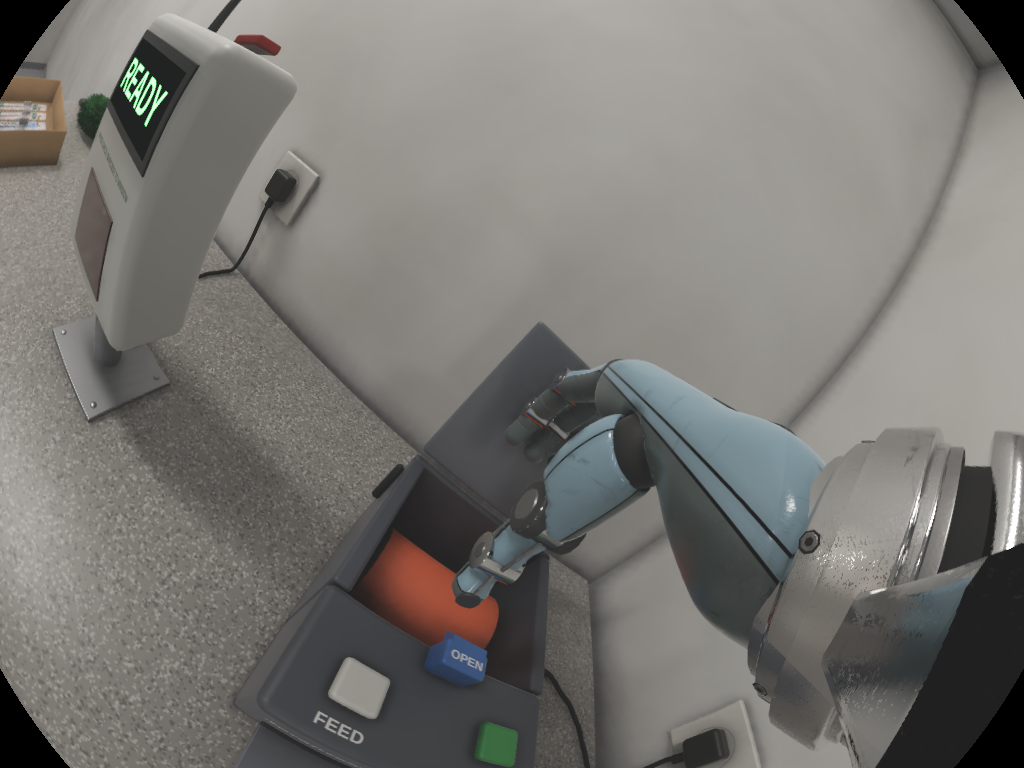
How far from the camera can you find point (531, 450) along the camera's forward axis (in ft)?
0.782

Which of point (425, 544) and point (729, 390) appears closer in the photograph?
point (425, 544)

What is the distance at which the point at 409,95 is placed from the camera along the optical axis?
0.328 metres

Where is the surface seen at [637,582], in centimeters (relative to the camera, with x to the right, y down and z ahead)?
(18.7, 29.6, 44.7)

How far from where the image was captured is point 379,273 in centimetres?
40.5

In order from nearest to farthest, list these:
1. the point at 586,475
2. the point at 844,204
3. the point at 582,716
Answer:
1. the point at 586,475
2. the point at 582,716
3. the point at 844,204

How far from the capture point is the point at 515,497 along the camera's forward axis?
281 millimetres

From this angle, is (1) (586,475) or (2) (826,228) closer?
(1) (586,475)

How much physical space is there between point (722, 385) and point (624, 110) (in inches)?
14.29

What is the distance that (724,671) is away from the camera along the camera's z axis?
9.18 inches

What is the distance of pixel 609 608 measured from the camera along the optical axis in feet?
1.463

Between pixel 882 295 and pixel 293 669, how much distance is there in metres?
0.756

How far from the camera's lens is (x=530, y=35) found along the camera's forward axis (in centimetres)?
28.8

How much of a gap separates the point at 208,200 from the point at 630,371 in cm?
24.1

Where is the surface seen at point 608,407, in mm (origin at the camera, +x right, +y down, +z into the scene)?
(36, 9, 127)

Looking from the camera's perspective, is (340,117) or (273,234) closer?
(340,117)

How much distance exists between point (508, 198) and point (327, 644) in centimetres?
42.1

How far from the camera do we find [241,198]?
38.5 centimetres

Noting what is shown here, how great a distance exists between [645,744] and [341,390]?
57.1 cm

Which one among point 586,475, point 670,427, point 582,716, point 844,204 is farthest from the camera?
point 844,204

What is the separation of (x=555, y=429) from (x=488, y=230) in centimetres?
25.6

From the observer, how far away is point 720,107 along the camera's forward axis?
290 mm

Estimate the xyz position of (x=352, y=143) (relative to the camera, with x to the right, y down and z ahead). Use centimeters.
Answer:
(-20.8, -31.4, 35.4)
